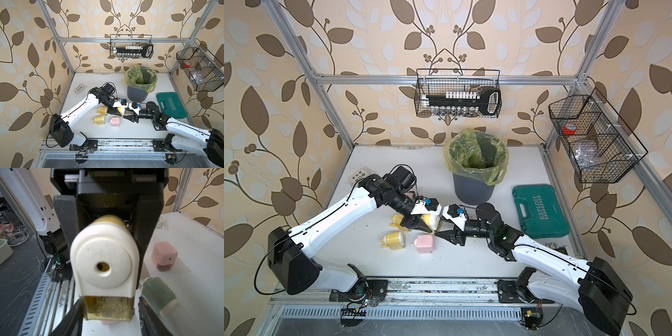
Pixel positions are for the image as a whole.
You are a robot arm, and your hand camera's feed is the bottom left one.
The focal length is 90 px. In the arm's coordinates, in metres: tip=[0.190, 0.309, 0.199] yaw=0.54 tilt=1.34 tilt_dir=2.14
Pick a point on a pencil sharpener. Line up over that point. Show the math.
Pencil sharpener: at (104, 261)
Going straight down, the gripper lands at: (112, 304)
Offset right in the picture ≈ 0.001 m
Offset up in the picture ≈ -0.003 m
Picture right, in the arm's axes = (cos(yaw), sin(yaw)) = (cos(0.54), sin(0.54)) = (0.858, 0.514)
Picture up, in the arm's axes = (-sin(yaw), cos(yaw)) = (-0.514, 0.858)
Move = offset right · picture right + offset up · picture up = 0.001 · (0.858, 0.514) + (-0.003) · (-0.514, 0.858) = (0.002, -0.002) m
New position = tip + move = (0.190, 0.309) + (0.002, -0.002) = (0.192, 0.307) m
Distance to move = √(0.002² + (-0.002)²) = 0.003 m
Lined up to begin with (within 0.02 m)? 0.003 < 0.02, so yes
